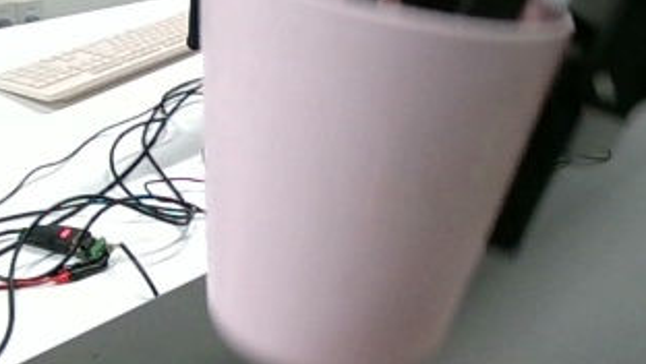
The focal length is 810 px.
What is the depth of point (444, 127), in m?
0.165
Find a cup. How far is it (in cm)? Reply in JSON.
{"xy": [361, 147], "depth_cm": 16.6}
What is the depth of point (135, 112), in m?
1.102
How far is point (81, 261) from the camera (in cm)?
82.1
